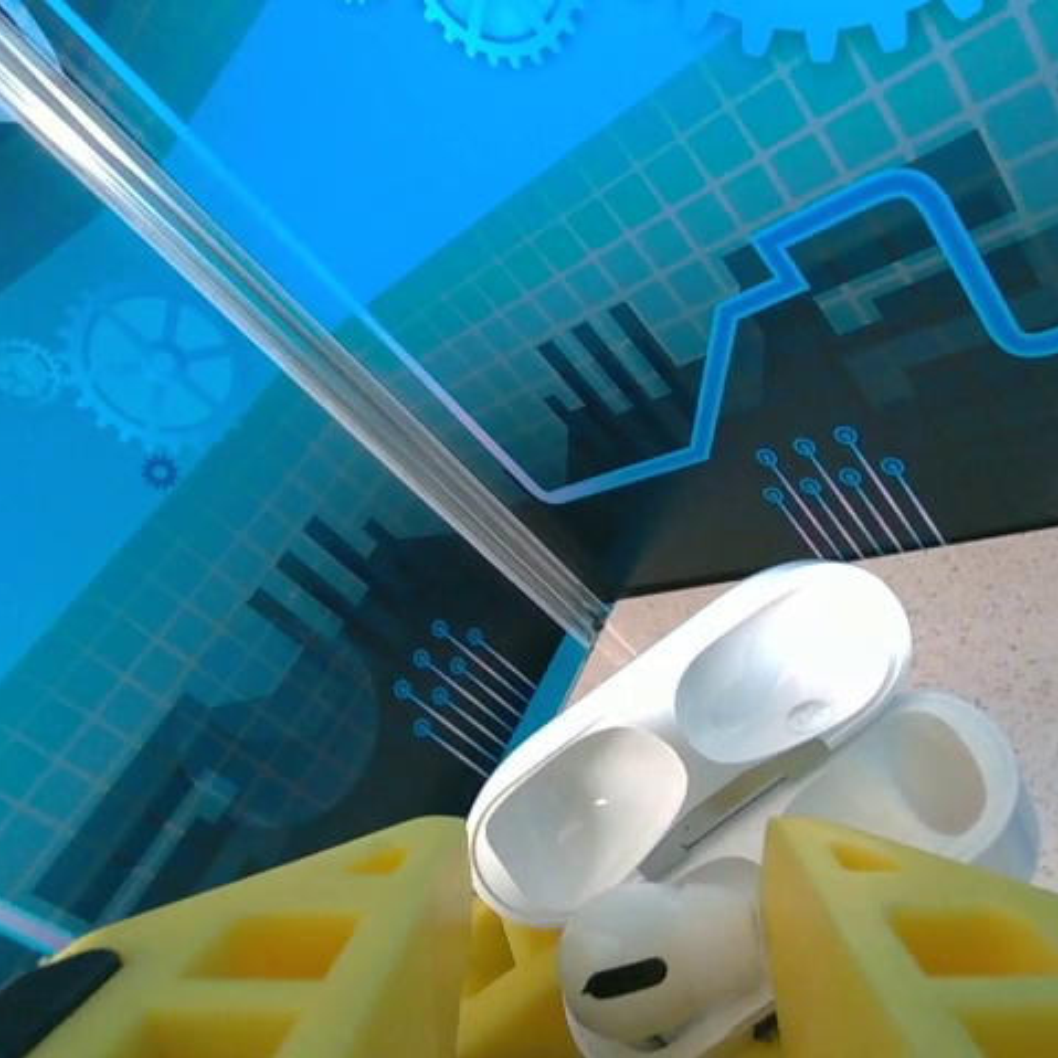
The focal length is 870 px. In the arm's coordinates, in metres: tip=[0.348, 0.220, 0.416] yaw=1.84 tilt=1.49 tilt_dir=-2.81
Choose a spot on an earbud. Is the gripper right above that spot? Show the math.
Earbud: at (652, 955)
Spot straight below the gripper: (672, 905)
Offset right in the picture: about -0.004 m
Offset up in the picture: about -0.004 m
Picture right, in the arm's axes = (cos(yaw), sin(yaw)) = (cos(1.84), sin(1.84)) = (-0.266, 0.964)
Picture up, in the arm's axes = (-sin(yaw), cos(yaw)) = (-0.964, -0.266)
Move = offset right * picture right + offset up * picture up = -0.004 * (-0.266, 0.964) + (-0.004) * (-0.964, -0.266) = (0.005, -0.003) m
New position = tip + move = (0.348, 0.220) + (0.005, -0.003) = (0.353, 0.217) m
Length of the move = sqrt(0.005^2 + (-0.003)^2) = 0.006 m
Lined up (within 0.02 m)? 0.006 < 0.02, so yes
